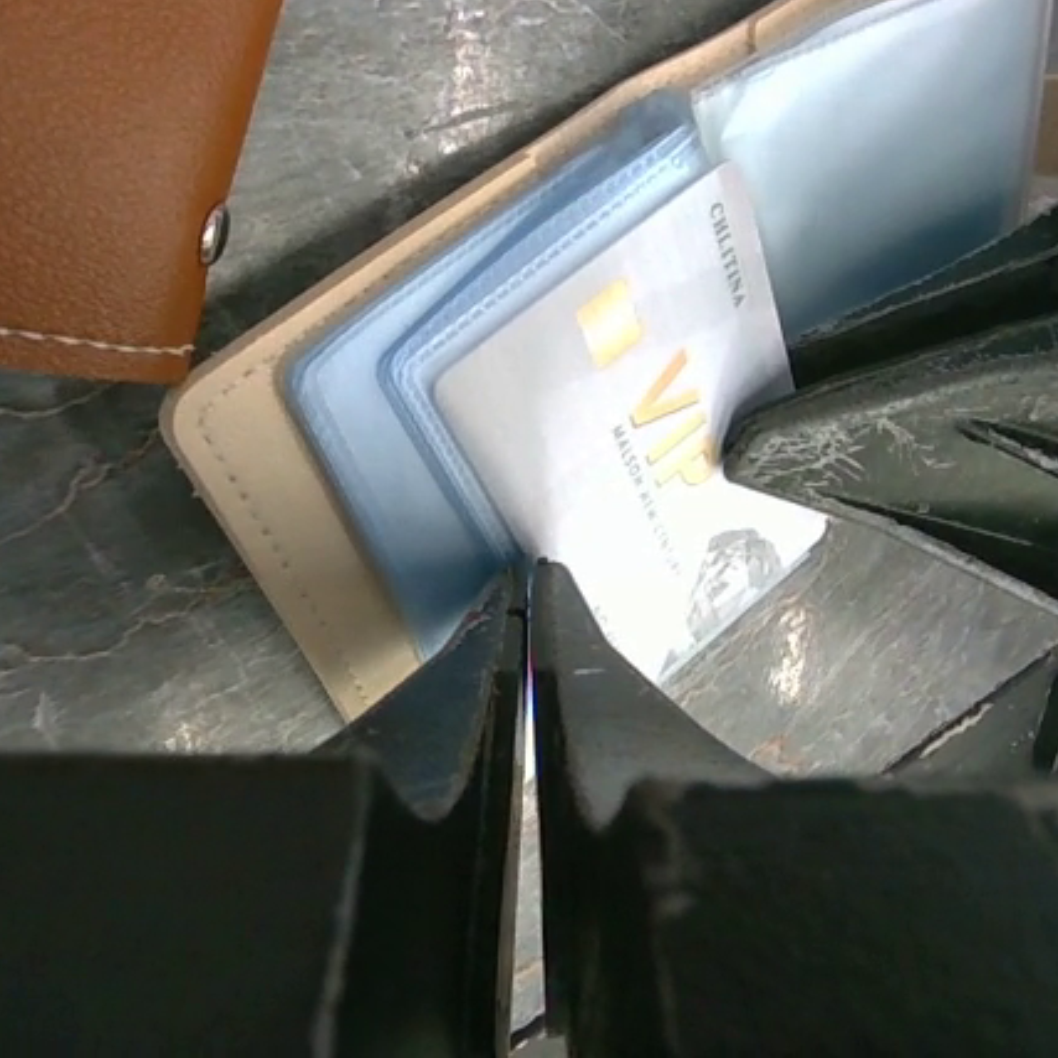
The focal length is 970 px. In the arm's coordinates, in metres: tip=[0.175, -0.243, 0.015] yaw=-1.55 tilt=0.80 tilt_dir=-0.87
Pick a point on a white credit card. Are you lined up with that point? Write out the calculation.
White credit card: pixel (585, 415)
Going straight down, the gripper lands at: (488, 571)
Offset right in the image: about 0.007 m
Offset up in the image: about 0.029 m
Image right, in the arm's axes = (cos(yaw), sin(yaw)) = (cos(-1.55), sin(-1.55)) = (0.021, -1.000)
Image up, in the arm's axes = (-sin(yaw), cos(yaw)) = (1.000, 0.021)
Move = offset right * image right + offset up * image up = 0.007 * (0.021, -1.000) + 0.029 * (1.000, 0.021) = (0.029, -0.006) m
New position = tip + move = (0.175, -0.243) + (0.029, -0.006) = (0.204, -0.249) m
Distance to move = sqrt(0.029^2 + (-0.006)^2) = 0.030 m
Lined up (within 0.02 m)? 0.030 >= 0.02, so no
